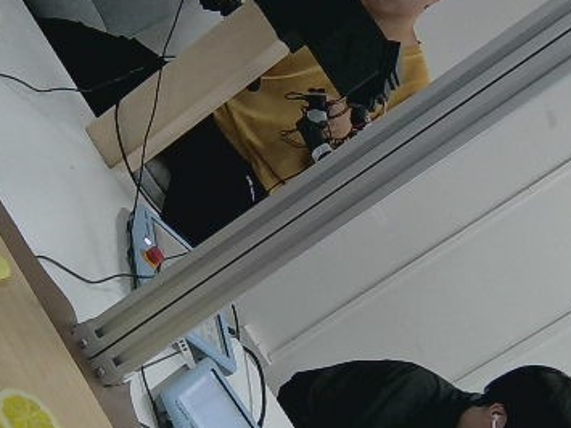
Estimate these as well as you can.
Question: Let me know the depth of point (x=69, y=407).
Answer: 0.62 meters.

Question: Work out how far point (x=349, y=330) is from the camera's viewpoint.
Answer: 2.61 meters.

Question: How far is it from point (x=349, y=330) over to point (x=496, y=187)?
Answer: 0.70 meters.

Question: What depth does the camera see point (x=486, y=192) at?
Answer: 2.50 meters.

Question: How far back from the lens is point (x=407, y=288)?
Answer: 2.56 meters.

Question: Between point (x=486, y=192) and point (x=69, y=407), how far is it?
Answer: 2.08 meters.

